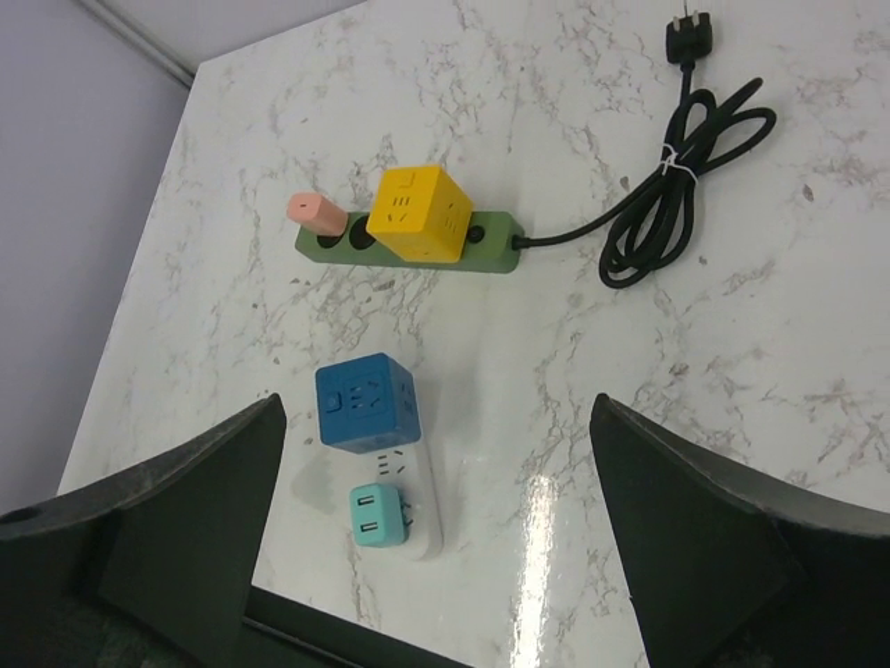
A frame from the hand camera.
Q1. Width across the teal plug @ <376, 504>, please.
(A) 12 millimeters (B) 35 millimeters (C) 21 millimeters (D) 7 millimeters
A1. B

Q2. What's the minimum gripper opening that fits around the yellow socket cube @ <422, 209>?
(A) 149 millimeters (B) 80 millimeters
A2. B

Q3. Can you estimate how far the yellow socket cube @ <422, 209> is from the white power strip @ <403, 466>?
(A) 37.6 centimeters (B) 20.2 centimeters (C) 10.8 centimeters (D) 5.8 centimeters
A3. B

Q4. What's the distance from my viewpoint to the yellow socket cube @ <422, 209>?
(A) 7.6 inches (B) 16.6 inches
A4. B

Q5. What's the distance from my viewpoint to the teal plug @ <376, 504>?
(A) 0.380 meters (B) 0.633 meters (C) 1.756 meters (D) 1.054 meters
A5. A

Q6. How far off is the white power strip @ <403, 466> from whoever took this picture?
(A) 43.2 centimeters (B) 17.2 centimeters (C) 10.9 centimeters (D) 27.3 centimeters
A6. A

